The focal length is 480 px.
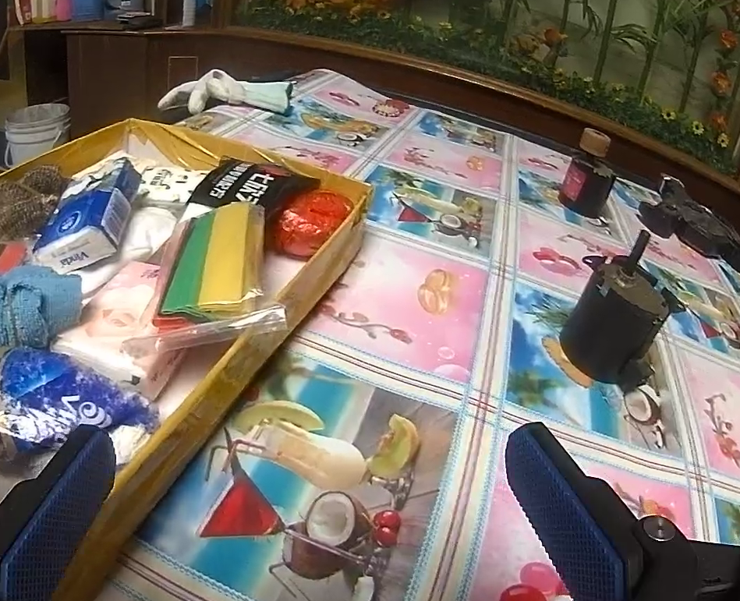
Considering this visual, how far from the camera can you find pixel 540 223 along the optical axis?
1.494ft

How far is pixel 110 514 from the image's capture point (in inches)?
4.93

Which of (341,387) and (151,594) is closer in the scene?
(151,594)

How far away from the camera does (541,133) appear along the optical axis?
1.310 m

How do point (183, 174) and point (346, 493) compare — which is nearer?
point (346, 493)

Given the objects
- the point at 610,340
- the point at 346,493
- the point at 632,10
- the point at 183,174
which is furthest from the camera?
the point at 632,10

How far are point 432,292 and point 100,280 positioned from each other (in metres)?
0.209

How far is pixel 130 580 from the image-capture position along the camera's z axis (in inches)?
5.32

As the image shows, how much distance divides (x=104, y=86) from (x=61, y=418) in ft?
5.629

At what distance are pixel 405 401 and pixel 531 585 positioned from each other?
0.364 ft

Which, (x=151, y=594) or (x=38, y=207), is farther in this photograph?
(x=38, y=207)

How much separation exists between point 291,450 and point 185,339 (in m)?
0.067

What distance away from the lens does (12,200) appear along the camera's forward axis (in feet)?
0.777

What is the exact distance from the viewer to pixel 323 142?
514 mm

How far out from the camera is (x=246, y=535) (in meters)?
0.164

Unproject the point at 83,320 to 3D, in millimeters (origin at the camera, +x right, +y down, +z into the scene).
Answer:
(-131, 10, 193)

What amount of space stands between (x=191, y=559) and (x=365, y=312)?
176mm

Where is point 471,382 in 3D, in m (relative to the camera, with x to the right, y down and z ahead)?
(0.056, 0.045, 0.258)

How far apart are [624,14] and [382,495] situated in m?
1.553

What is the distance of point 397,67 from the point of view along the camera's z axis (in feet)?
4.336

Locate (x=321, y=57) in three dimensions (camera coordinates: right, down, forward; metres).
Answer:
(-0.135, -0.760, 1.359)

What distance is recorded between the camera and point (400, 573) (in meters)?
0.164

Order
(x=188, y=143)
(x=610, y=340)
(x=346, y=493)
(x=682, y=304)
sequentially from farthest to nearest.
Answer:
(x=682, y=304)
(x=188, y=143)
(x=610, y=340)
(x=346, y=493)
